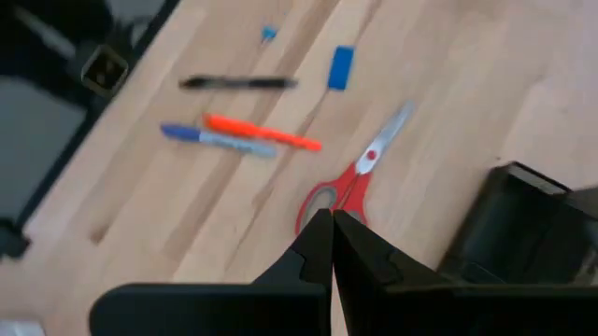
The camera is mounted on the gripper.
Input: For this image, determine the depth of the spot at <365, 185>. Use cm.
Output: 31.2
Input: Checking: how far is the spot at <382, 163> from my camera right now (cm)?
Output: 32.0
Input: From the viewpoint of this shot, is the spot at <281, 152> under 20 cm away?
Output: no
